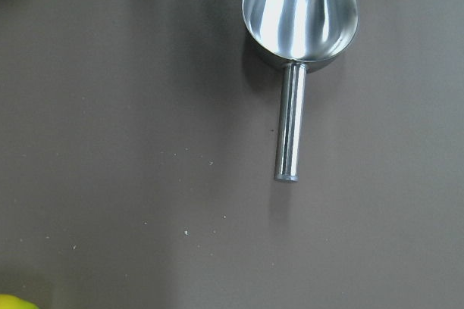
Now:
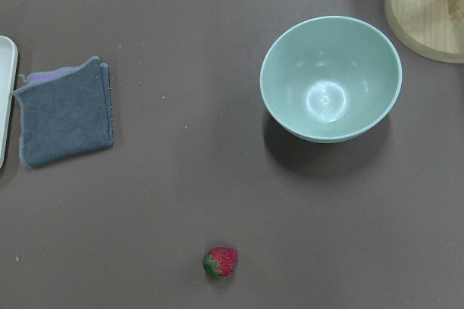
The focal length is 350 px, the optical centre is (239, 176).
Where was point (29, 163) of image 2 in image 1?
out of view
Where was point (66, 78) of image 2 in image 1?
out of view
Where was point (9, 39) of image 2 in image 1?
out of view
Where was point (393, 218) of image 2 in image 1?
[24, 64]
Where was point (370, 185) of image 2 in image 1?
[5, 25]
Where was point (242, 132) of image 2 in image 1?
out of view
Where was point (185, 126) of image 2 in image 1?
out of view
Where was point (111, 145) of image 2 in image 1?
out of view
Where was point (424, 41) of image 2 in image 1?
out of view
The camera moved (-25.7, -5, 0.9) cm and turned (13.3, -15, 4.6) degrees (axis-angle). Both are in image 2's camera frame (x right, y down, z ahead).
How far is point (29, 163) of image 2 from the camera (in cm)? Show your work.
Same point in image 1: out of view, so can't triangulate
Depth: about 43.7 cm
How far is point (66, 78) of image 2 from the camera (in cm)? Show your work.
Same point in image 1: out of view, so can't triangulate
Depth: about 46.0 cm
